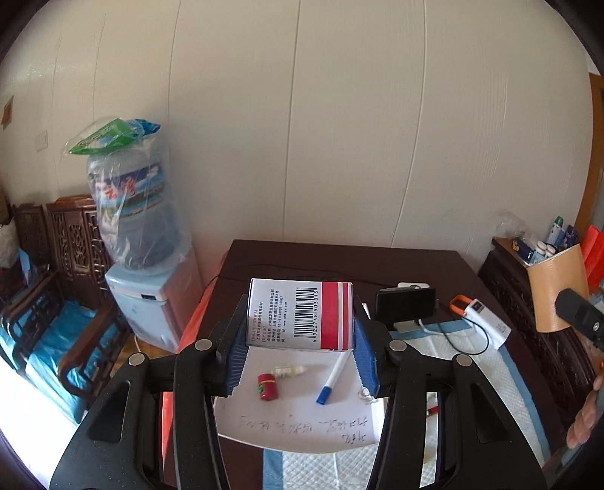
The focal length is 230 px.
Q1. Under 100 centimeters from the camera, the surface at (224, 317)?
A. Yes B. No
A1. A. Yes

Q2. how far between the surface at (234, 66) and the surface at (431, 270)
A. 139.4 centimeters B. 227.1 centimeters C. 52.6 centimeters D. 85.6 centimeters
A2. D. 85.6 centimeters

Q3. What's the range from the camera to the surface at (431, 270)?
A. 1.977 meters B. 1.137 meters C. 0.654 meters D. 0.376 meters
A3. C. 0.654 meters

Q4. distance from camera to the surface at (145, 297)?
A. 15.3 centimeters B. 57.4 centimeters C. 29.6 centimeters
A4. B. 57.4 centimeters

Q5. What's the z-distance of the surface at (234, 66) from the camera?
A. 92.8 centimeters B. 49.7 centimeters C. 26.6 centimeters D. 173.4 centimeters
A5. B. 49.7 centimeters

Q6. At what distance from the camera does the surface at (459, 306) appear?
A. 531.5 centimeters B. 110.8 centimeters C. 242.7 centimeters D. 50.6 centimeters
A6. D. 50.6 centimeters

